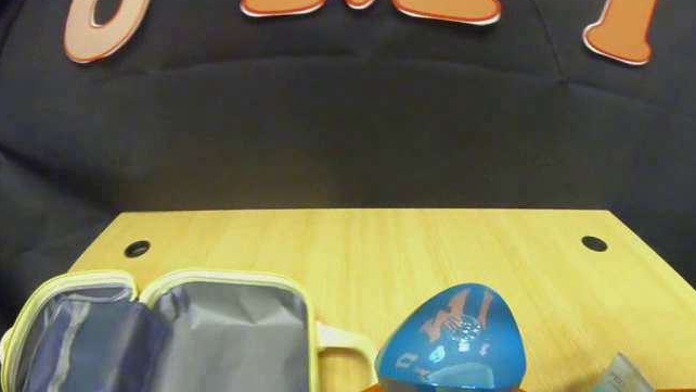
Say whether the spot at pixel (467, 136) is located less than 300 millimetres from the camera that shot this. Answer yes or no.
no

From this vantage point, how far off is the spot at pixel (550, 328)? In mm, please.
About 361 millimetres from the camera.

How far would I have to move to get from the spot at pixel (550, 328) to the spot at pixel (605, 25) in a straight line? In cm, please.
approx 56.2 centimetres

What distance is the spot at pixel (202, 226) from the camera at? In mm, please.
Around 658 millimetres.

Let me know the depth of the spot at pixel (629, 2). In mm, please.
Depth: 355 millimetres.

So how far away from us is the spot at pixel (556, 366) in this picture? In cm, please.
About 30.4 centimetres.

